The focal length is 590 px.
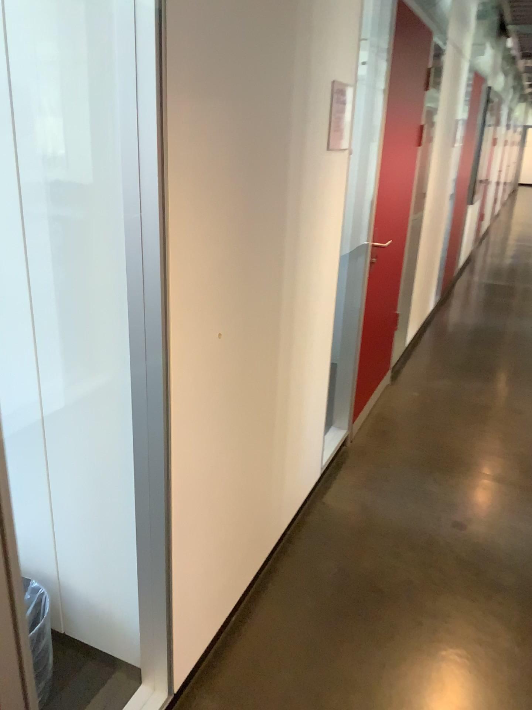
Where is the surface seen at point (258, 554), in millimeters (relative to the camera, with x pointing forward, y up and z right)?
(2084, -734, -26)

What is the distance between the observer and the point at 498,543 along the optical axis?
241cm

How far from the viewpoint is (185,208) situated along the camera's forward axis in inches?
48.4

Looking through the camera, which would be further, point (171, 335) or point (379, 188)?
point (379, 188)

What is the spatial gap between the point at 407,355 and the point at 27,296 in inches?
132

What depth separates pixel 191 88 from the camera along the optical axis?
1.19 meters

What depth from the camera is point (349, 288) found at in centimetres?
278

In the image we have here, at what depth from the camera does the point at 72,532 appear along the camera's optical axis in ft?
5.45

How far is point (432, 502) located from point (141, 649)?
151 centimetres

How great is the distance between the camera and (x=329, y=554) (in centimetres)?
231

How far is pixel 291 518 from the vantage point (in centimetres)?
245

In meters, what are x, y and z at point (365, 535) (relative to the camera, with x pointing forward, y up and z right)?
(2.43, -0.77, 0.42)

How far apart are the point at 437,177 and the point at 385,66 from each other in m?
0.86

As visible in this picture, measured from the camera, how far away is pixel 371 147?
2.62 m

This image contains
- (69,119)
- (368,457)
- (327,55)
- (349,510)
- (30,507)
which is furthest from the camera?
(368,457)

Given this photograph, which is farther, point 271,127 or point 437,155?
point 437,155

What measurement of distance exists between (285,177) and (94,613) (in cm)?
138

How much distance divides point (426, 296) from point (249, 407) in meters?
3.17

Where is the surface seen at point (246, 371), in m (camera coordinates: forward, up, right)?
(1.70, -0.07, -0.05)

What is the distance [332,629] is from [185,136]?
1.62 metres

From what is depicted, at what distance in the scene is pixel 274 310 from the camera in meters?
1.80

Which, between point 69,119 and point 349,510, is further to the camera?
point 349,510

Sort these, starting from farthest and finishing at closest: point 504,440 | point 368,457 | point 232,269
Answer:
point 504,440, point 368,457, point 232,269
